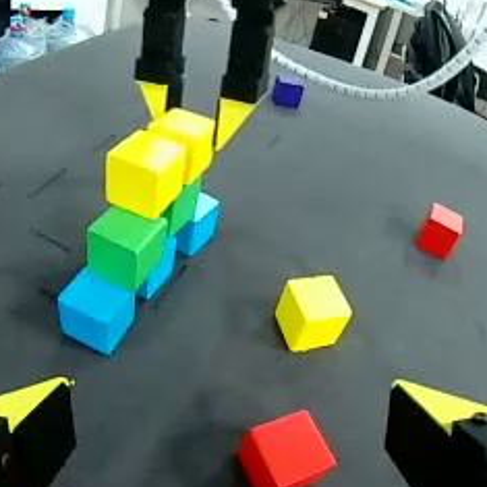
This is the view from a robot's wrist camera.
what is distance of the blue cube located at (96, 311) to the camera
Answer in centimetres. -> 20.5 cm.
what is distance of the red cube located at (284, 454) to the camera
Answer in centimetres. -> 16.6 cm.
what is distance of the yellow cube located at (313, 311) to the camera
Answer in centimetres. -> 23.2 cm.
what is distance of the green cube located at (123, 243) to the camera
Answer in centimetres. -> 20.4 cm.
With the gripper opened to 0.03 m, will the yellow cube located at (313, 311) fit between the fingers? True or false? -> False.
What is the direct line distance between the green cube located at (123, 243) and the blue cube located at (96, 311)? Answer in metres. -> 0.037 m.
